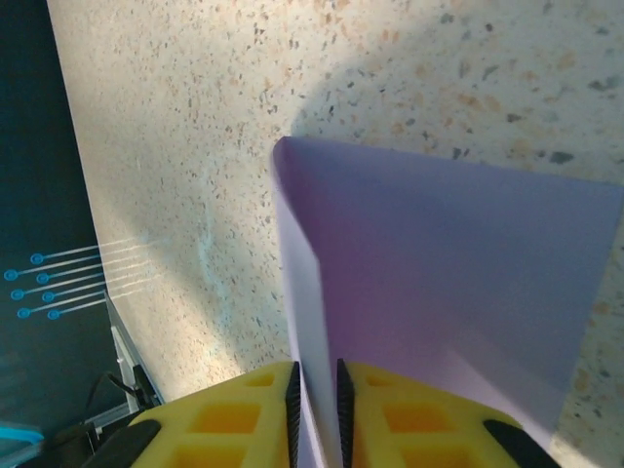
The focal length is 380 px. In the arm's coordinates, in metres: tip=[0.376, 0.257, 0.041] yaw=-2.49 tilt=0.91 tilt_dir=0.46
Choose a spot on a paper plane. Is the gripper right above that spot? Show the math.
Paper plane: pixel (439, 272)
Where the gripper would land: (399, 336)
Gap right in the image ≈ 0.010 m
Gap up in the image ≈ 0.024 m
Image right, in the arm's axes = (cos(yaw), sin(yaw)) = (cos(-2.49), sin(-2.49)) = (-0.795, -0.606)
Image up, in the arm's axes = (-sin(yaw), cos(yaw)) = (0.606, -0.795)
Move = gap right × image right + gap up × image up = 0.010 × (-0.795, -0.606) + 0.024 × (0.606, -0.795) = (0.007, -0.025) m
New position = tip + move = (0.376, 0.257) + (0.007, -0.025) = (0.383, 0.232) m
Length of the move = √(0.007² + (-0.025)²) = 0.026 m
Lined up (within 0.02 m)? 0.026 ≥ 0.02, so no
